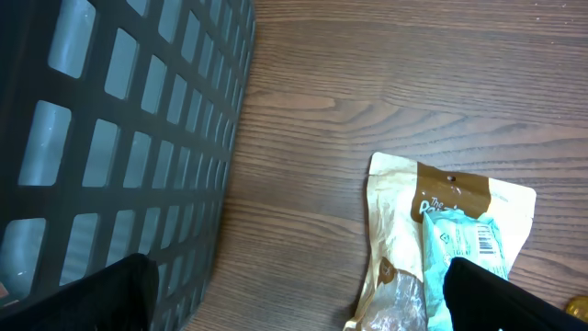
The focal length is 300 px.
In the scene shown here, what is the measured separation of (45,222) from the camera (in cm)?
9.3

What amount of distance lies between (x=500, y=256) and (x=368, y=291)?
0.114 m

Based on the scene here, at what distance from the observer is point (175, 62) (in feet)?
0.494

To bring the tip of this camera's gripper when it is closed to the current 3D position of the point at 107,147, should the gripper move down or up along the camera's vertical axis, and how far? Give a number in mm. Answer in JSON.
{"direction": "up", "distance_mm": 41}

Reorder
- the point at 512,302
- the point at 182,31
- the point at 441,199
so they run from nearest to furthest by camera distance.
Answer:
the point at 512,302, the point at 182,31, the point at 441,199

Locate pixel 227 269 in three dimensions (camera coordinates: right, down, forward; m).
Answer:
(-0.072, 0.110, 0.317)

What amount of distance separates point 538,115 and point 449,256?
17.3cm

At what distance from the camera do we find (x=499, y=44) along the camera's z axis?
0.298 metres

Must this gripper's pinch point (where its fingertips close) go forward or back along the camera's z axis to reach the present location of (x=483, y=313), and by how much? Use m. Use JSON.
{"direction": "back", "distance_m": 0.018}

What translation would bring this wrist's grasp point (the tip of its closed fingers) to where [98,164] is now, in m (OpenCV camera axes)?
(-0.073, -0.035, 0.017)

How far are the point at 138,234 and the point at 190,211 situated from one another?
0.064 metres

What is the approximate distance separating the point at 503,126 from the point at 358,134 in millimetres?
140

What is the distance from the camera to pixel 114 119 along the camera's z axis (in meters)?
0.116

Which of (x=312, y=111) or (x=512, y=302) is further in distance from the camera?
(x=312, y=111)

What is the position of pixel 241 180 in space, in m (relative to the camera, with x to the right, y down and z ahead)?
(-0.058, 0.015, 0.324)

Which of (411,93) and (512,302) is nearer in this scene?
(512,302)

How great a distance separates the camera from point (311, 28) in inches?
12.95

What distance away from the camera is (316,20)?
32.9 cm

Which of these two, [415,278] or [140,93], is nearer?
[140,93]

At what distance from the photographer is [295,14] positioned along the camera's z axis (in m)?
0.333

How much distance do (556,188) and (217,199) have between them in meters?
0.317

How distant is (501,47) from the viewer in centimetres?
29.7

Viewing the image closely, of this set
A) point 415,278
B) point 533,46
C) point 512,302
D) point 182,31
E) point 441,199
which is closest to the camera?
point 512,302

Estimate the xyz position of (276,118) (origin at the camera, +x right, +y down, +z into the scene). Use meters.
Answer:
(-0.021, -0.052, 0.324)

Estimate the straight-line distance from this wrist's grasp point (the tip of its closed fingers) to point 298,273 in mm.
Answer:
224

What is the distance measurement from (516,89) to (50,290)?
37.5 centimetres

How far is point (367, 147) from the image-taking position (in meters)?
0.307
